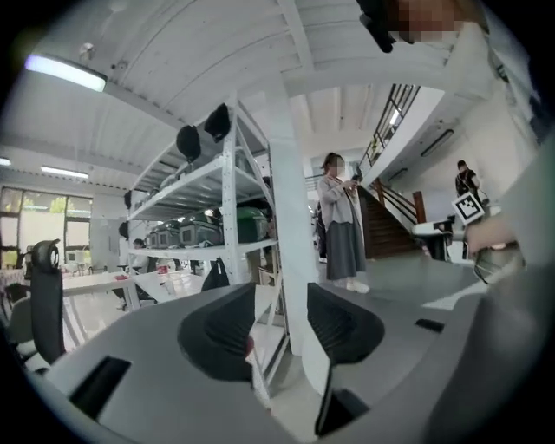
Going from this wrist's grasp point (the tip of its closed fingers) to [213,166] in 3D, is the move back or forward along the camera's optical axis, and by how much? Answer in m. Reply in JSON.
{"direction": "forward", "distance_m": 0.451}

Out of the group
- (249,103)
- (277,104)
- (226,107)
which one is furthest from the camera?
(249,103)

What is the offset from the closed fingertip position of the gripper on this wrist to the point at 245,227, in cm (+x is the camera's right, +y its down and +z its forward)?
(-22.6, -1.6, 72.0)

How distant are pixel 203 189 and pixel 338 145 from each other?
5.991 m

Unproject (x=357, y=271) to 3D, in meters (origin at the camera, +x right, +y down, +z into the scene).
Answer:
(0.758, 0.486, 1.111)

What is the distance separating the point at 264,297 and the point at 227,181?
0.804 m

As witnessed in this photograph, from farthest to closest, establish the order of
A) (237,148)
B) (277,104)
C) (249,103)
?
(249,103) > (277,104) > (237,148)

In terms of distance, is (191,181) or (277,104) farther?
(277,104)

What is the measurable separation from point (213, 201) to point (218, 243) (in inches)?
19.49

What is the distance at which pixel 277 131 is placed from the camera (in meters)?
0.957

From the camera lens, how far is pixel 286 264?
876mm

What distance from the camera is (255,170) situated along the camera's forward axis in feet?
2.584

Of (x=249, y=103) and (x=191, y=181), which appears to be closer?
(x=191, y=181)

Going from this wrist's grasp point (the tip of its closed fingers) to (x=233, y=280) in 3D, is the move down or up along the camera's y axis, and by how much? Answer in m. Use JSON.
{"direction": "down", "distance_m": 0.187}

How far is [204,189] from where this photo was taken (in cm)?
85.3

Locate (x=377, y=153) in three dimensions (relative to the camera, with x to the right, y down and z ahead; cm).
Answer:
(358.4, -252.2, 377.8)

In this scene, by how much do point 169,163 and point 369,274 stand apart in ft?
9.914

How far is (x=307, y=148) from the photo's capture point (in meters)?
5.244

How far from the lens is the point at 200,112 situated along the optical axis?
1364 mm

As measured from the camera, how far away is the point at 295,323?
0.834 meters

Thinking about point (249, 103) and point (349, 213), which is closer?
point (349, 213)

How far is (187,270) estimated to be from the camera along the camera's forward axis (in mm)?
2728

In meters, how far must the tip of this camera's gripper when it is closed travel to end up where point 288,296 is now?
0.894

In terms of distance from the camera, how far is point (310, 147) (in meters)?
5.212

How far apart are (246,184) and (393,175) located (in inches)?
221.17

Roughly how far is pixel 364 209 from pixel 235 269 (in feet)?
9.009

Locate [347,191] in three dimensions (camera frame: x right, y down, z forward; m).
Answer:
(0.693, -0.315, 1.229)
